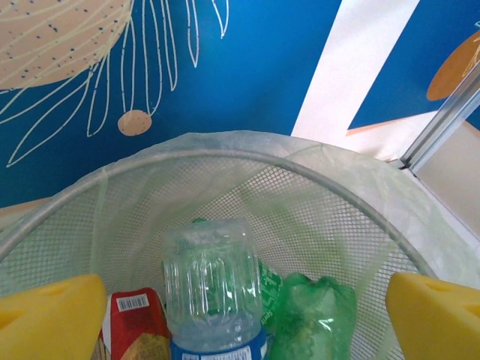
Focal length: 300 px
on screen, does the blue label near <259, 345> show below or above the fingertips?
below
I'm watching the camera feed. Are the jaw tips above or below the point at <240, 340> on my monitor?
above
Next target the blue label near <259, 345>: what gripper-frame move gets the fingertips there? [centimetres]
1.0 cm to the right / 9.9 cm down / 5.0 cm forward
